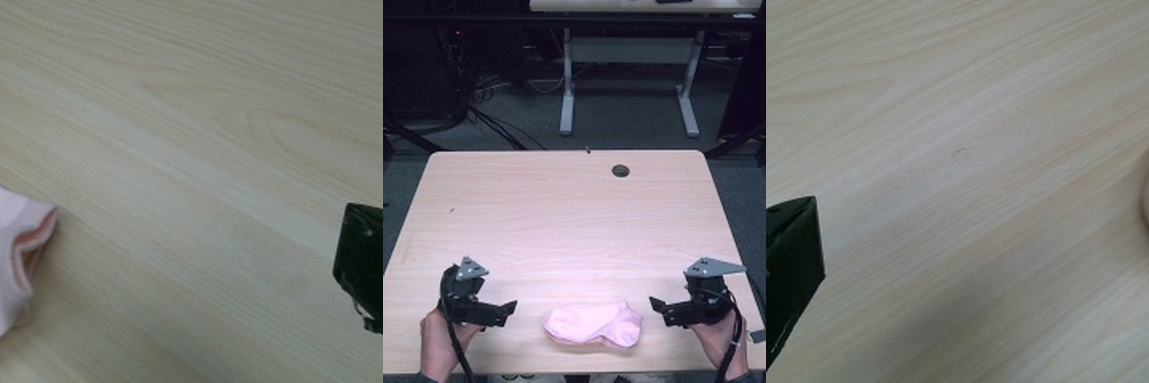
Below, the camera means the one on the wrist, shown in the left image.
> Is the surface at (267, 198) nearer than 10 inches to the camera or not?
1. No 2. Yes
2
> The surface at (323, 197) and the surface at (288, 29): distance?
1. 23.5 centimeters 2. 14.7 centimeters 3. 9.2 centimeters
2
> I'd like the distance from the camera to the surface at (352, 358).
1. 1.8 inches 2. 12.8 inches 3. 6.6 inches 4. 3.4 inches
3
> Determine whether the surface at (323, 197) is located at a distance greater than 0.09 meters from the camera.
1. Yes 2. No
1
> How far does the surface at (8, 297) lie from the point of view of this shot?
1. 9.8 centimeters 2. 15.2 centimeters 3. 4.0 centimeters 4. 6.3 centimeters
2
